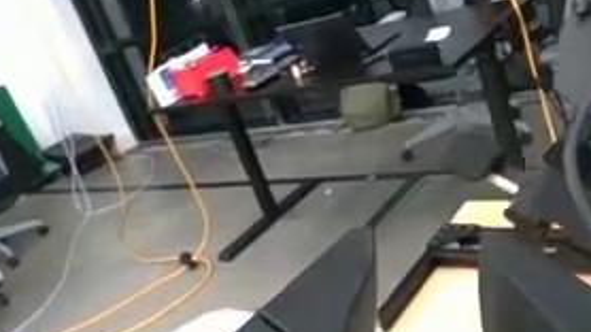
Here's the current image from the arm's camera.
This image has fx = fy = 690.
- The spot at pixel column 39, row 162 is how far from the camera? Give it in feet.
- approx. 17.6 feet
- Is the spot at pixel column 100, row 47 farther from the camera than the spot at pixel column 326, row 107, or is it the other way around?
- the spot at pixel column 100, row 47
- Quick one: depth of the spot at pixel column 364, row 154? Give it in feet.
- approx. 12.4 feet
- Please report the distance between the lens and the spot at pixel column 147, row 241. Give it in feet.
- approx. 12.4 feet
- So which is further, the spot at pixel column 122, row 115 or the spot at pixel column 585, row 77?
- the spot at pixel column 122, row 115
